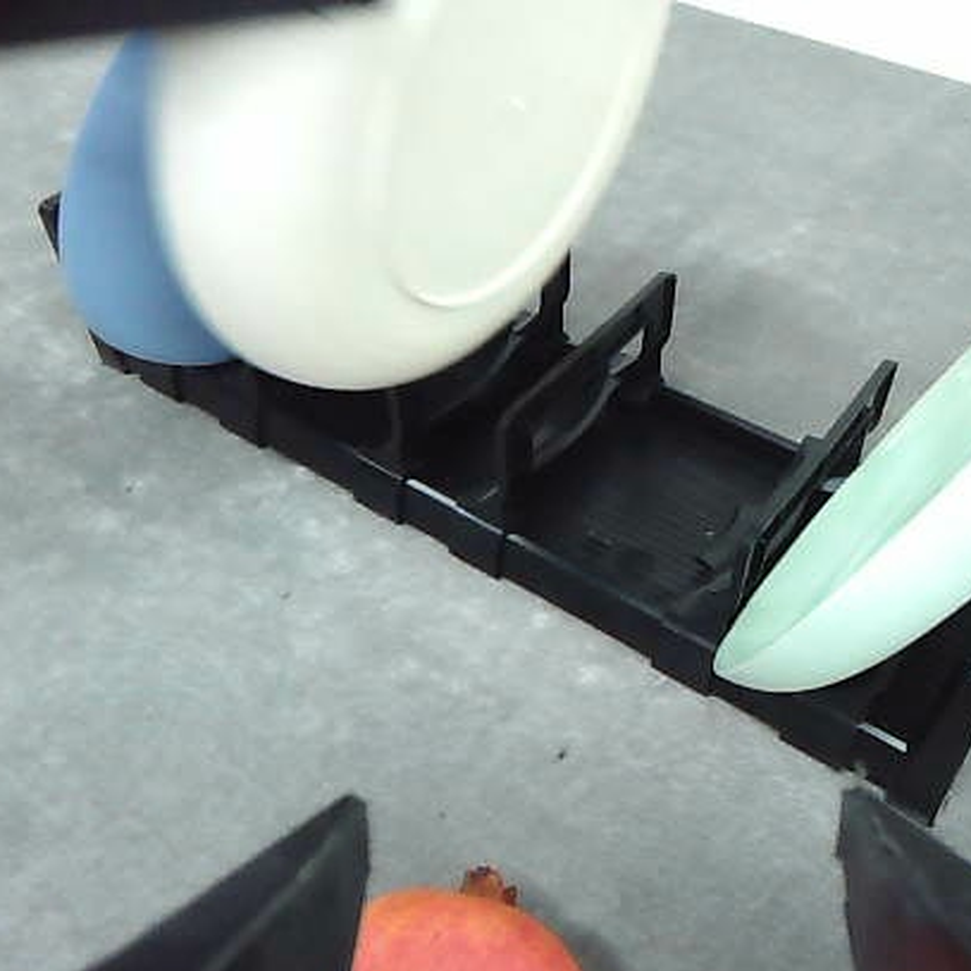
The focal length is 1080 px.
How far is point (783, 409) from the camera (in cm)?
46.7
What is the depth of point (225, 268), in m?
0.253
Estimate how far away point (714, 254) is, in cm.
54.3
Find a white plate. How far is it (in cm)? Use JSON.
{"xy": [382, 172], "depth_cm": 24.8}
